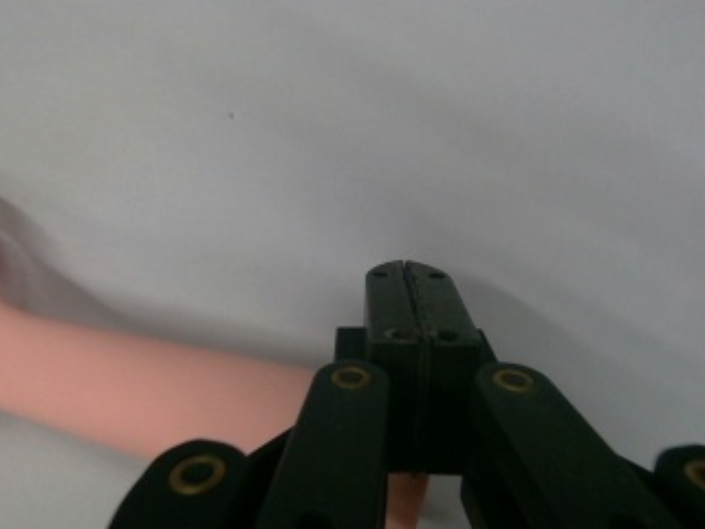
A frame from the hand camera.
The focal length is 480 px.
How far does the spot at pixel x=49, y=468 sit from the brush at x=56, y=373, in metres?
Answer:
0.036
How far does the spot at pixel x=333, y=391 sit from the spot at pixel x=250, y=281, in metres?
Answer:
0.061
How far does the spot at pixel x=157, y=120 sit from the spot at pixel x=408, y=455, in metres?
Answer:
0.113
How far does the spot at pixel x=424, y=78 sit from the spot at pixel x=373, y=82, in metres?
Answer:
0.015
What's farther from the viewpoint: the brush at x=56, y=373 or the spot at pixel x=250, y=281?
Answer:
spot at pixel x=250, y=281
